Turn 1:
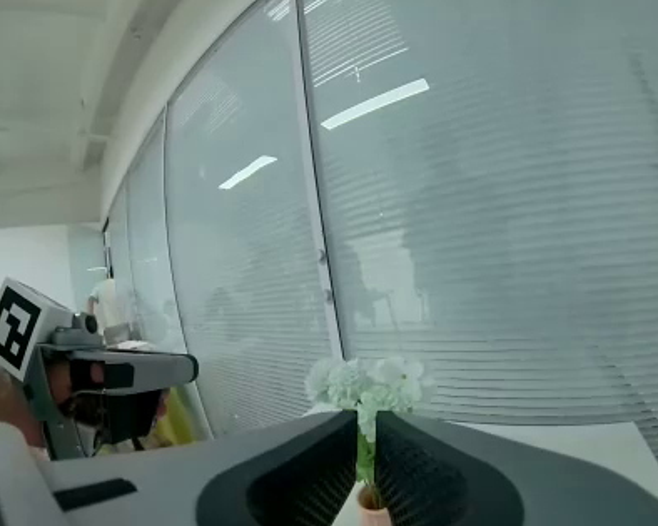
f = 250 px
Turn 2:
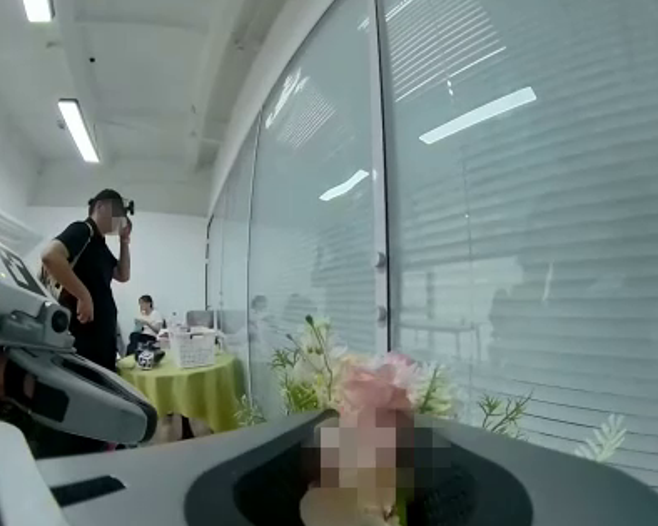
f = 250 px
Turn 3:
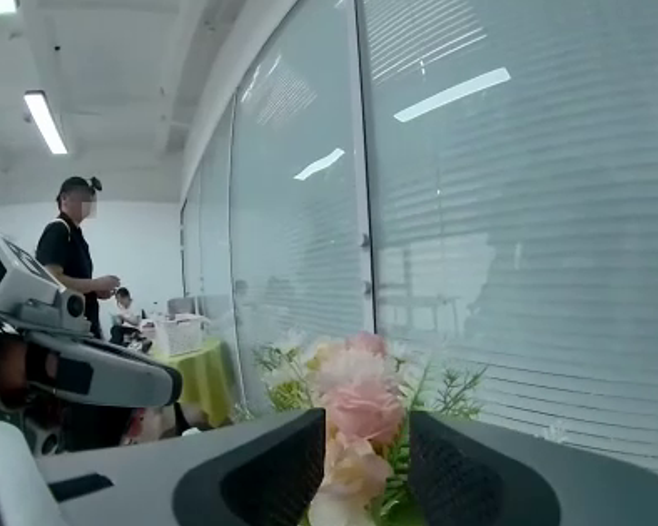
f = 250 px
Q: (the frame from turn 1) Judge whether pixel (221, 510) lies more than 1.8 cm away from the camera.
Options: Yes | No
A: Yes
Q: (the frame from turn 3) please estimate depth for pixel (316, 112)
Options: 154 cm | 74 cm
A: 74 cm
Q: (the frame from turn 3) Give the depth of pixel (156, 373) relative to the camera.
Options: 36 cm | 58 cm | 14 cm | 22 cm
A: 14 cm
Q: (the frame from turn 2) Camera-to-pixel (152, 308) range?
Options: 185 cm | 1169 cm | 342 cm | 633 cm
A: 342 cm
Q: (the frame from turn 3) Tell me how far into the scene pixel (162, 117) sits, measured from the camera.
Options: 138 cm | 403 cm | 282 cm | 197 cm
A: 282 cm
